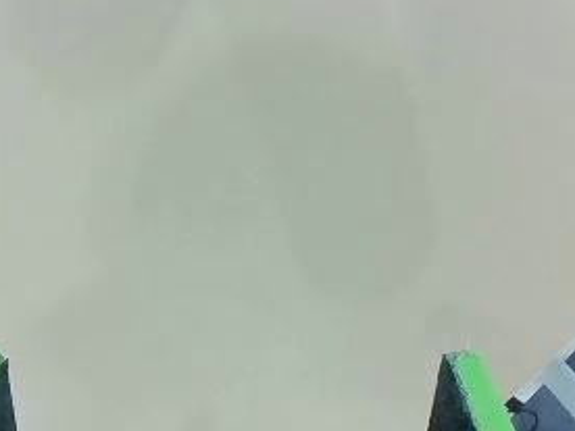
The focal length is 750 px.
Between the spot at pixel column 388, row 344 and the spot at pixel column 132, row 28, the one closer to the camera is the spot at pixel column 132, row 28.
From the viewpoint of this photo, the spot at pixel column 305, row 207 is 0.275 m away.
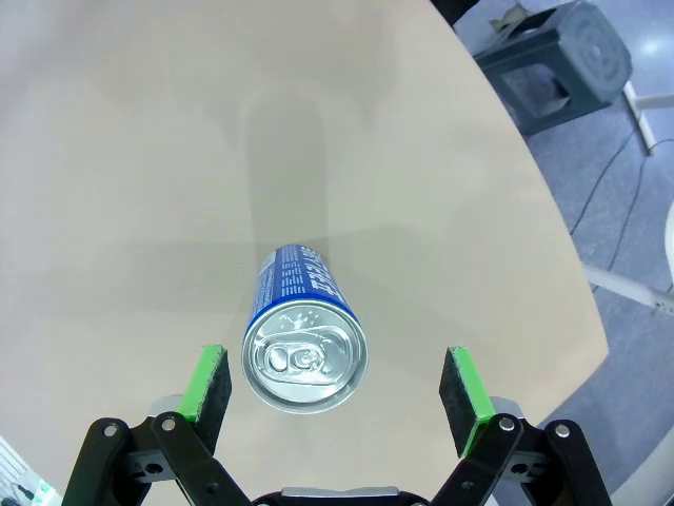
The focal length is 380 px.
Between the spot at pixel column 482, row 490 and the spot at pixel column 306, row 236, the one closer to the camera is the spot at pixel column 482, row 490.
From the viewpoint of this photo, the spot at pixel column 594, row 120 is 1.187 m away.
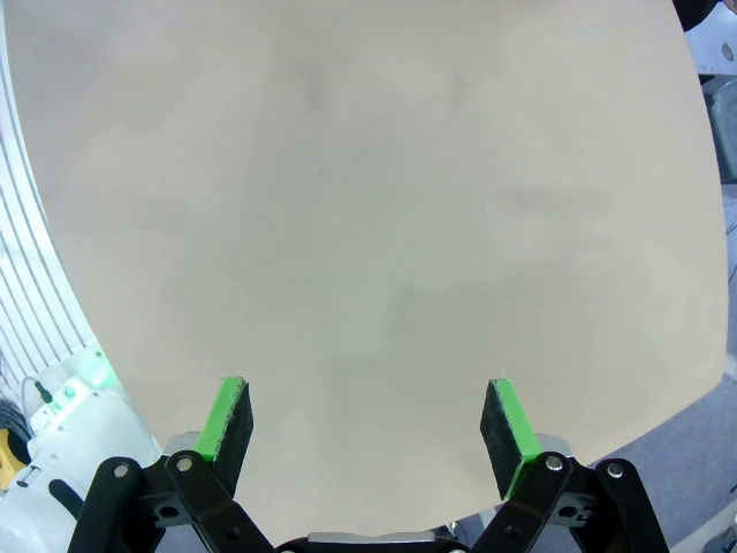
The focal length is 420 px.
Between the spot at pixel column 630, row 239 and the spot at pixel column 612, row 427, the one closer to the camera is the spot at pixel column 630, row 239.
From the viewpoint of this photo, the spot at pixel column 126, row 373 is 0.316 m away.
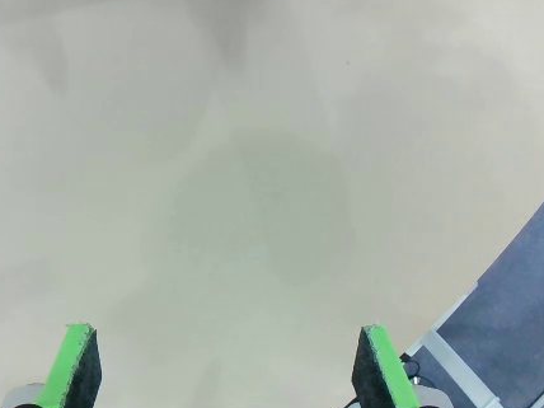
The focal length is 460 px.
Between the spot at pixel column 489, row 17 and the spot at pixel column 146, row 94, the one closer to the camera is the spot at pixel column 146, row 94.
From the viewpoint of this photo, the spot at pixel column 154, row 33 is 0.224 m away.
